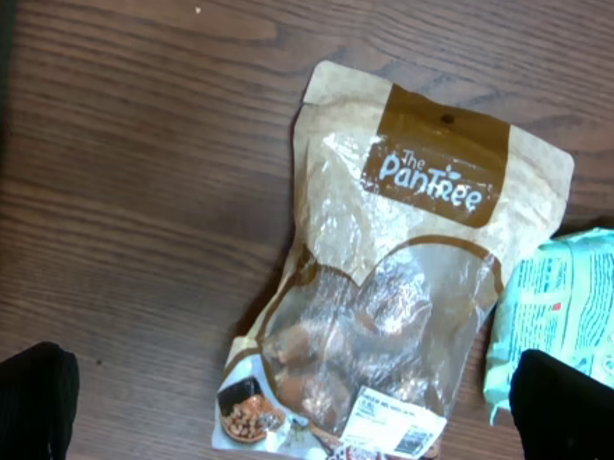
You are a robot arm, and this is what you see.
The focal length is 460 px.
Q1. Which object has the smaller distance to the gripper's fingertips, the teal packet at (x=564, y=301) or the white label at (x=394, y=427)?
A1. white label

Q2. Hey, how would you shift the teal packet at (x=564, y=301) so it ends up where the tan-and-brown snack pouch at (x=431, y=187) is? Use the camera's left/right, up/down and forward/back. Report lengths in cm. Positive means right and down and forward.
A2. [-8.2, -6.3, -2.2]

